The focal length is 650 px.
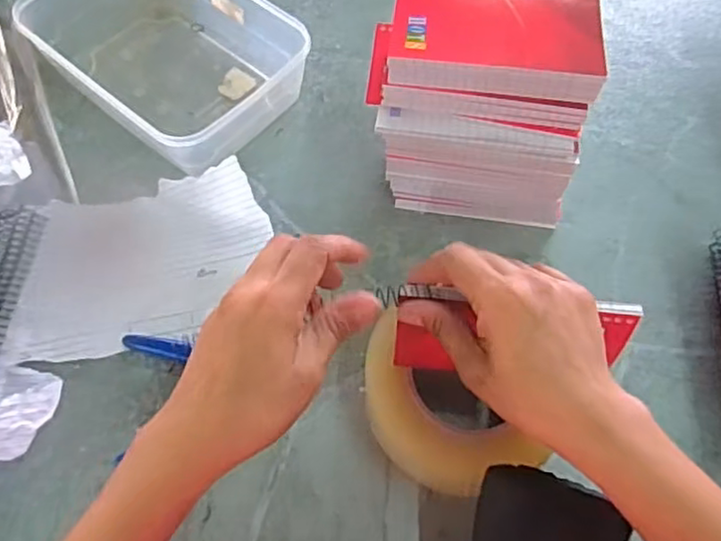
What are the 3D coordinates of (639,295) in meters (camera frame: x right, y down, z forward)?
(0.211, 0.017, 0.493)

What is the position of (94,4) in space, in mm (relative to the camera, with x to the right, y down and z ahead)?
(-251, -251, 596)

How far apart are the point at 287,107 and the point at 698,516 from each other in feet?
1.424

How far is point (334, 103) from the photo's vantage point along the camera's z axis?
0.585m

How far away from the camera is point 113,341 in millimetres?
486

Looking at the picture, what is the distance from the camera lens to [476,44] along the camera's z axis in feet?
1.272

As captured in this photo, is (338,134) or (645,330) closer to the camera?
(645,330)

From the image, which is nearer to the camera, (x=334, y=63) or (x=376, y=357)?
(x=376, y=357)

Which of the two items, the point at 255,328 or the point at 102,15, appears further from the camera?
the point at 102,15

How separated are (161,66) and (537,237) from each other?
37.8cm

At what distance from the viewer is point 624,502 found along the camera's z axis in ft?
1.026

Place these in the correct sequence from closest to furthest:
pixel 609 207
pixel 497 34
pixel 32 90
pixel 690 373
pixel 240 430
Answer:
pixel 240 430, pixel 497 34, pixel 690 373, pixel 609 207, pixel 32 90

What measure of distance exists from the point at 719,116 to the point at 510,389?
0.420 metres

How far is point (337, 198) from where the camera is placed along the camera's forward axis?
0.542 m

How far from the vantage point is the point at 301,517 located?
17.11 inches

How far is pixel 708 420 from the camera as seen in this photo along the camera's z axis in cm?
45.6

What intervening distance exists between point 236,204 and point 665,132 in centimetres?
38.3

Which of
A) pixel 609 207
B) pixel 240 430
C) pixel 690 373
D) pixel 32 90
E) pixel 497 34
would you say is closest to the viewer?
pixel 240 430

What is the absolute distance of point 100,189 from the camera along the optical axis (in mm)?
546

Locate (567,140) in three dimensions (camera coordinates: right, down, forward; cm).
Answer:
(13.7, -8.6, 42.0)

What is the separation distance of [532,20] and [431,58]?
0.073 meters

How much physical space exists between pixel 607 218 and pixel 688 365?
0.126 meters

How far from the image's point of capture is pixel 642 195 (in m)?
0.536
